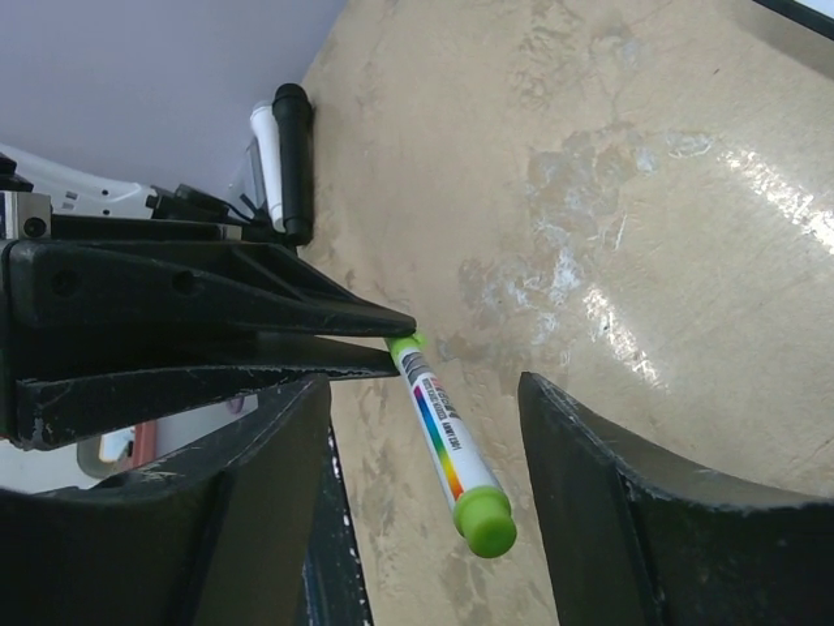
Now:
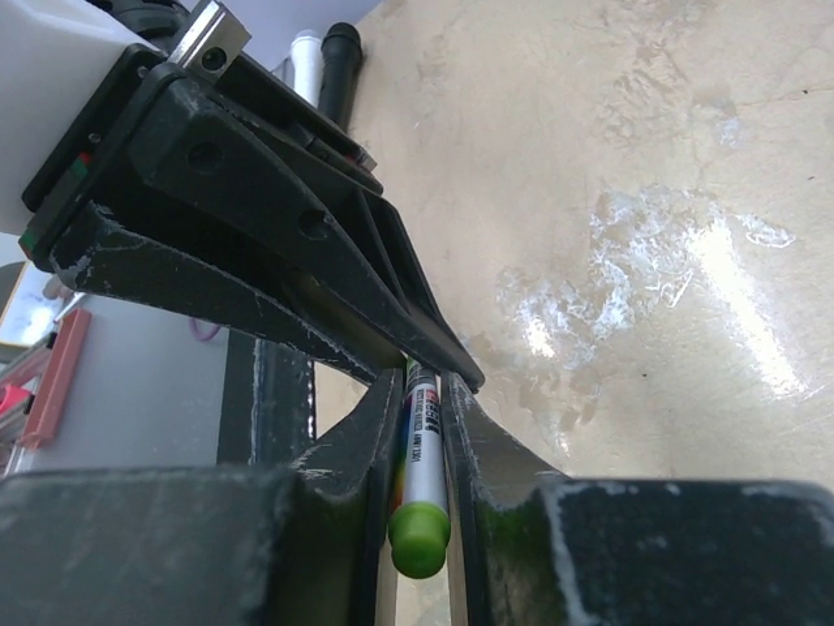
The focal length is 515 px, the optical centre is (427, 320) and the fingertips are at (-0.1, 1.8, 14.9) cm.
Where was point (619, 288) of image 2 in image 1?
[565, 248]
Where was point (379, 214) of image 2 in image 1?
[264, 255]
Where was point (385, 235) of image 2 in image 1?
[273, 266]
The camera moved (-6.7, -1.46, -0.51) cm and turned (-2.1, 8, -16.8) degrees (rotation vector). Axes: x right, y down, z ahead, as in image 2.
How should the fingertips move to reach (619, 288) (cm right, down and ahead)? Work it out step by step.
In image 1: (565, 248)
Lens distortion: small
Corrected for the turn = (565, 248) rotated by (2.1, -8, 16.8) degrees = (509, 263)
Parallax in x = 509 - 619 = -110 px
Pixels from centre = 509 - 427 = 82 px
Depth = (focal length * move right - pixels from centre * move ahead) / parallax = (515 * (-6.7) - 82 * (-0.51)) / (-110) = (-3450.5 - (-41.82)) / (-110) = -3408.68 / (-110) = 31.0 cm
Right of the camera = (x - centre x) * depth / focal length = (619 - 427) * 31.0 / 515 = 11.6 cm
Down from the camera = (y - centre y) * depth / focal length = (288 - 320) * 31.0 / 515 = -1.9 cm
From the fingertips = (right, down, depth) - fingertips = (11.6, -1.9, 31.0) - (-0.1, 1.8, 14.9) = (11.7, -3.7, 16.1) cm
Between the fingers? no
